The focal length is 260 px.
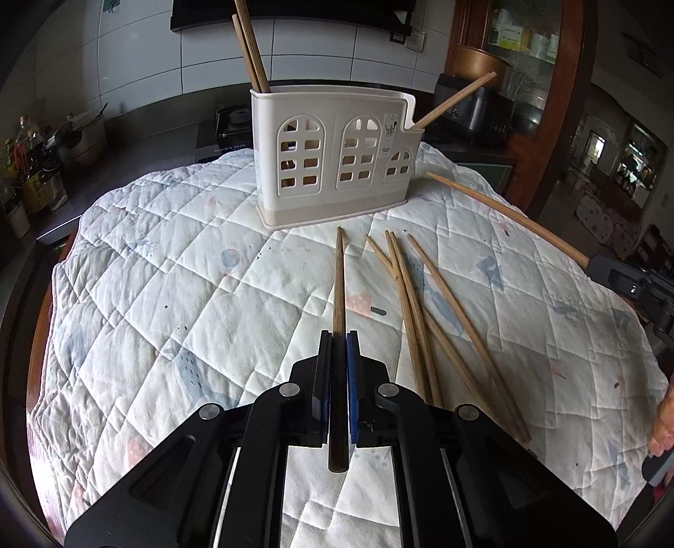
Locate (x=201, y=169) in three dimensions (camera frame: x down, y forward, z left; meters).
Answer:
(-0.177, 0.373, 0.237)

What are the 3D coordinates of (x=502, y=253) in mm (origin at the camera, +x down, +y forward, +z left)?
(-26, 291, -211)

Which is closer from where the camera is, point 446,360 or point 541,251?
point 446,360

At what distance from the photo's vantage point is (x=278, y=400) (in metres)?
0.074

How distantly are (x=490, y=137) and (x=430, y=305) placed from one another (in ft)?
3.013

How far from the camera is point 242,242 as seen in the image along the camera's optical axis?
25.3cm

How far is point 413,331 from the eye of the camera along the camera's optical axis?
0.191 metres

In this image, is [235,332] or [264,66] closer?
[235,332]

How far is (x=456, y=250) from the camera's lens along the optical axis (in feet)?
0.926

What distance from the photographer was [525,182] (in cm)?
84.8

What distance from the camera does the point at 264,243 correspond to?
0.841 ft

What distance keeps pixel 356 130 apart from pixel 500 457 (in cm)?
26.1

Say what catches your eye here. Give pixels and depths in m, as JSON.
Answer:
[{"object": "quilted counter", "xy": [168, 274], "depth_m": 0.214}, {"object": "white holder", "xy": [335, 156], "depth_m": 0.239}]

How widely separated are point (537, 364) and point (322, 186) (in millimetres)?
281

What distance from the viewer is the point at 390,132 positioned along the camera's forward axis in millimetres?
244

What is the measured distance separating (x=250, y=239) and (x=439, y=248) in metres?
0.208

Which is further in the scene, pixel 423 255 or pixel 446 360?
pixel 423 255

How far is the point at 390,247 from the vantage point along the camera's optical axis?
25.8 centimetres
